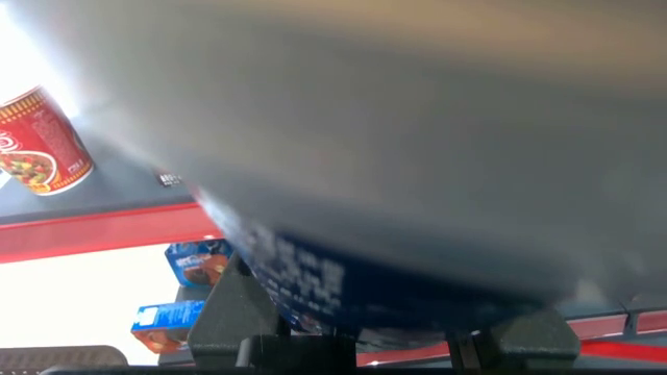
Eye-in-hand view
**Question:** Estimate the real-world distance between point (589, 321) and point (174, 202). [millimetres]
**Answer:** The distance is about 617 mm.

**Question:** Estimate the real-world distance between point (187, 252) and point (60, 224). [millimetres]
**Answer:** The distance is about 291 mm.

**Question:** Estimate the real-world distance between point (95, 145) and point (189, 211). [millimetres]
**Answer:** The distance is about 161 mm.

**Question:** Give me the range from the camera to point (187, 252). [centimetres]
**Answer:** Depth: 60.3 cm.

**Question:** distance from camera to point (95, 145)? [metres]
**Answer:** The depth is 0.386 m.

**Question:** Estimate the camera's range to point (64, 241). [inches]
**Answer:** Around 13.1 in.

